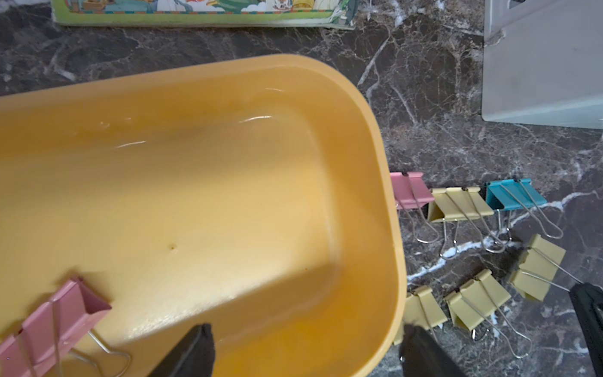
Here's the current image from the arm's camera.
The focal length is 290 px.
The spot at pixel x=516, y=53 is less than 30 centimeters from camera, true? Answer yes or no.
Yes.

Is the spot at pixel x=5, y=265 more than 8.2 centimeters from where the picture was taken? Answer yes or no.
Yes.

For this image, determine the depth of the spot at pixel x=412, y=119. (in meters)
Approximately 0.230 meters.

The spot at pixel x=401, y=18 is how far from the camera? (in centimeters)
Approximately 22.1 centimeters.

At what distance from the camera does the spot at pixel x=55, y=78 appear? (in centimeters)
Approximately 16.3 centimeters.

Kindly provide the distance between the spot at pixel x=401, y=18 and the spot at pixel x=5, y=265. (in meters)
Approximately 0.294 meters.

